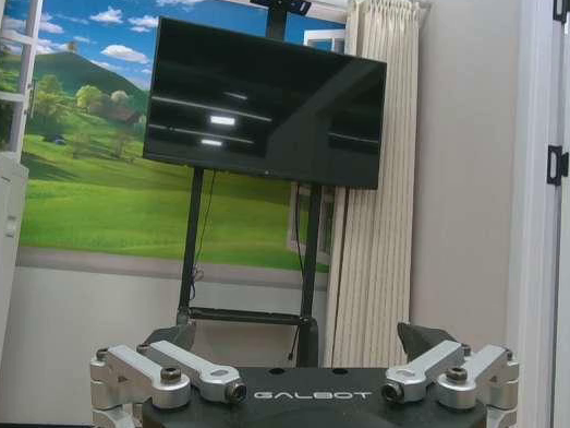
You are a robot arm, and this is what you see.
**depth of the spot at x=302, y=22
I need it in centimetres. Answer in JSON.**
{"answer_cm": 206.2}

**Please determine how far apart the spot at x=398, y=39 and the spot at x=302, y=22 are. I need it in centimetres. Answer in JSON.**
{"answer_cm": 45.7}

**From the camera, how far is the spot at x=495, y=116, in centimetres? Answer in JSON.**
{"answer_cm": 151.7}

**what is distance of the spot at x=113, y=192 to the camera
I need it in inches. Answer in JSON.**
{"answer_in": 71.6}

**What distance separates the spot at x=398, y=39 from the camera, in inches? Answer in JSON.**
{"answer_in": 78.3}

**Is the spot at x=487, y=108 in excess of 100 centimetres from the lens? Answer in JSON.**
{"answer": true}

